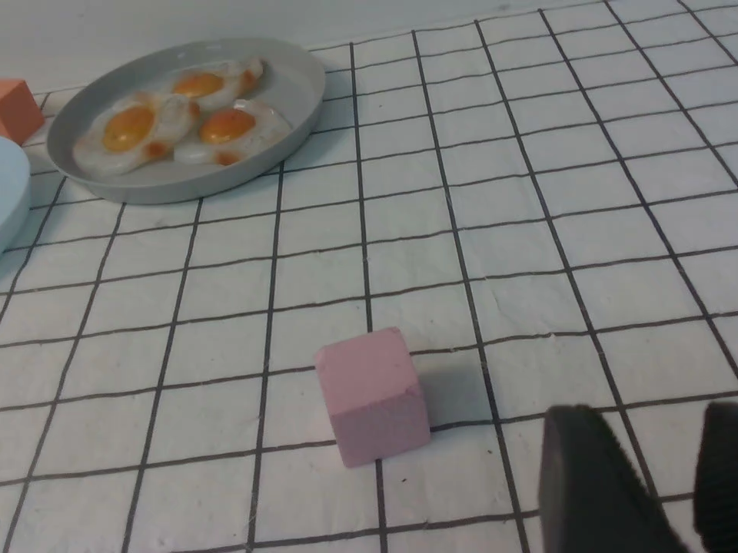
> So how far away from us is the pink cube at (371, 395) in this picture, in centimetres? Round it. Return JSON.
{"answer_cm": 25}
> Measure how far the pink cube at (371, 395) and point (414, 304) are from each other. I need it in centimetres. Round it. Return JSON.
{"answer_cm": 9}
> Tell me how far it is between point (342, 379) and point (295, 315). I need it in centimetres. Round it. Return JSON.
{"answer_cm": 9}
